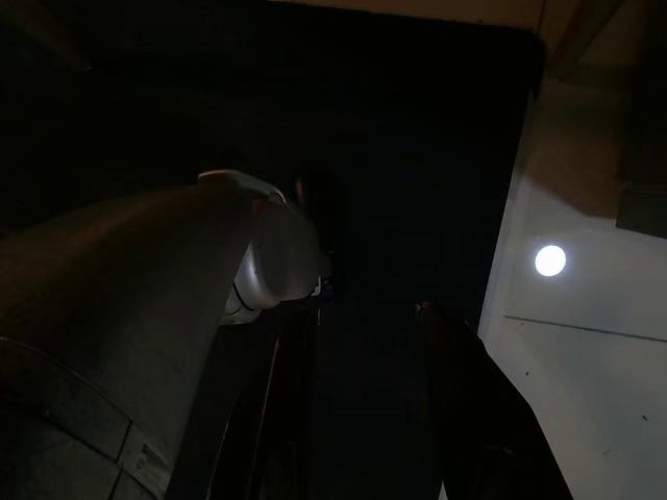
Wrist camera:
Operator: Looking at this photo, is pixel (614, 282) or pixel (63, 423) farther from where the picture was taken?
Robot: pixel (614, 282)
Operator: In this picture, how far from the camera is pixel (604, 190) (centimetres)?
Robot: 58.5 centimetres
Operator: Now find how far pixel (339, 179) is from pixel (564, 232). In centimetres, please.
Robot: 32.2 centimetres
Operator: what is distance of pixel (564, 232) to the camera
In centimetres, please.
Robot: 58.5 centimetres
